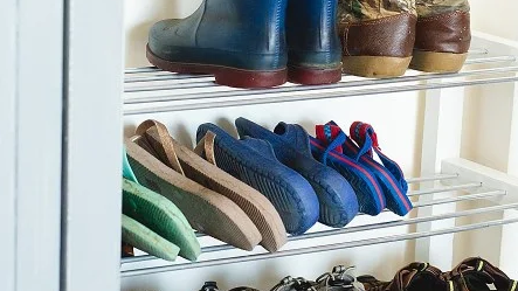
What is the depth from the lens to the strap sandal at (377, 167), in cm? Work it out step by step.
Edges: (352, 123), (409, 213)
Actual size parallel to the image plane ≈ 16.7 cm
Size in the image = √((409 − 352)² + (213 − 123)²) = 107 px
Focal length ≈ 1400 px
Depth = focal length × actual size / size in the image = 1400 × 16.7 / 107 = 218.5 cm
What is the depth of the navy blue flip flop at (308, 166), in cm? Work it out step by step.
Edges: (243, 118), (345, 226)
Actual size parallel to the image plane ≈ 22.1 cm
Size in the image = √((345 − 243)² + (226 − 118)²) = 149 px
Depth = focal length × actual size / size in the image = 1400 × 22.1 / 149 = 207.7 cm
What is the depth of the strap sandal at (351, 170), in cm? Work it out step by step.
Edges: (315, 126), (383, 210)
Actual size parallel to the image plane ≈ 16.6 cm
Size in the image = √((383 − 315)² + (210 − 126)²) = 108 px
Depth = focal length × actual size / size in the image = 1400 × 16.6 / 108 = 215.2 cm
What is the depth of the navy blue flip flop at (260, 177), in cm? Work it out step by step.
Edges: (204, 124), (314, 226)
Actual size parallel to the image plane ≈ 22.0 cm
Size in the image = √((314 − 204)² + (226 − 124)²) = 150 px
Depth = focal length × actual size / size in the image = 1400 × 22.0 / 150 = 205.3 cm
